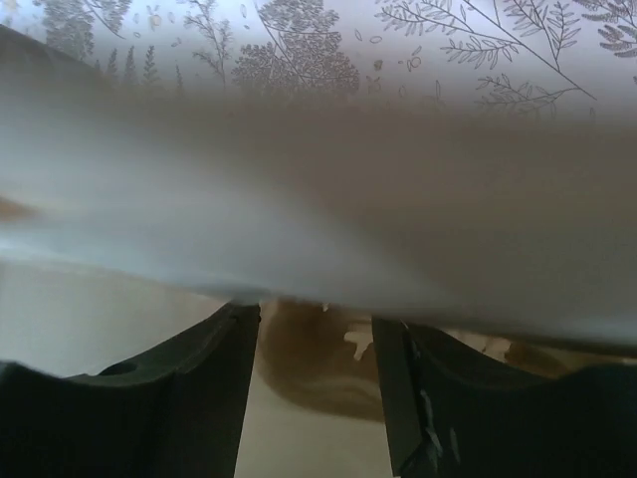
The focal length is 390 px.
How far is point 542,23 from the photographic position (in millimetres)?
222

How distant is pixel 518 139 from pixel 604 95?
4.8 centimetres

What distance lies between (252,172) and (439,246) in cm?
15.4

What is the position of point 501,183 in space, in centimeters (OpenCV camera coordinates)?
(11.5, -3.8, 24.6)

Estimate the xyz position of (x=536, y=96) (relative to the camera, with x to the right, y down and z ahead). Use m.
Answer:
(0.129, -0.087, 0.228)

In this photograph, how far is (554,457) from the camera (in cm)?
4.1

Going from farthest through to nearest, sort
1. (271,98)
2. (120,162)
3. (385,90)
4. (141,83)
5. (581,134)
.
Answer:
1. (120,162)
2. (141,83)
3. (271,98)
4. (385,90)
5. (581,134)

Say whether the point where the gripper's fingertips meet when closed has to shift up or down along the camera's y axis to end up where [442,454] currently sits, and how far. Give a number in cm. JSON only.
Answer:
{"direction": "down", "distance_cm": 1.8}

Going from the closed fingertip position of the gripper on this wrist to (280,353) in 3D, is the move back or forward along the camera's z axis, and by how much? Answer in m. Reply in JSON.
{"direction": "forward", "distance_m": 0.031}

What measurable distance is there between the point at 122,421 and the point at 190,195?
11.46 inches

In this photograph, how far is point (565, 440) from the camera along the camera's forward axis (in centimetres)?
3.9

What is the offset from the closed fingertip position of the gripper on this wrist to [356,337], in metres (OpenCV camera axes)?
(0.019, 0.025, 0.035)

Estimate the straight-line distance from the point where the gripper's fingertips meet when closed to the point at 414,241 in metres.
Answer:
0.14

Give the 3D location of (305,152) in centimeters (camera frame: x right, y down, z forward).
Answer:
(-1.0, -6.8, 29.3)

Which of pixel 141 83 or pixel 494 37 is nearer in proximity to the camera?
pixel 494 37

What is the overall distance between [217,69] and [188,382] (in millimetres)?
276

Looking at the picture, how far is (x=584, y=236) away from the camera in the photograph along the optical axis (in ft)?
0.78

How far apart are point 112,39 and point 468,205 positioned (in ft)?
1.02

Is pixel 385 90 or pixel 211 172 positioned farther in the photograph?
pixel 211 172

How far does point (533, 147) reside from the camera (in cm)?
23.4

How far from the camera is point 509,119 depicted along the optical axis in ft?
0.77

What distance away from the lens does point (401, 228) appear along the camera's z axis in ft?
0.91

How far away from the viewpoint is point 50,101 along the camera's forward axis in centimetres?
35.6

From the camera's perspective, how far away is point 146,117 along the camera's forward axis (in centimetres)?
32.8

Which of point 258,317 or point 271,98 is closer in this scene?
point 258,317

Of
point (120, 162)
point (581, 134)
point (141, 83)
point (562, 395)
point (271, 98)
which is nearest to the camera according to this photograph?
point (562, 395)
